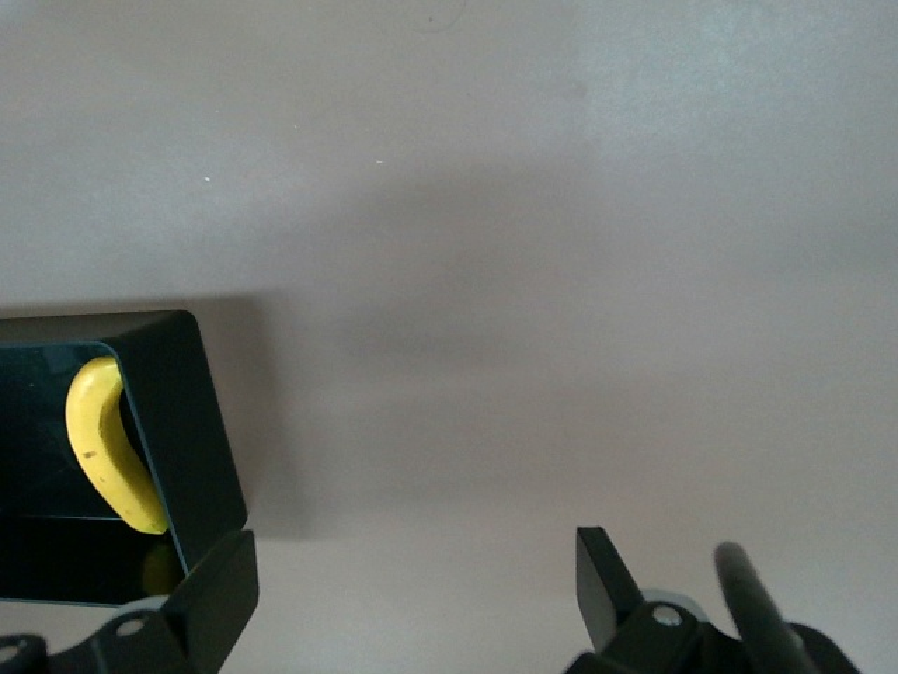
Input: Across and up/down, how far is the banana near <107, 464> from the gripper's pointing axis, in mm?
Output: left 279 mm; down 79 mm
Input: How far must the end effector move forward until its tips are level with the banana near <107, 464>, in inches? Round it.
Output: 11 in
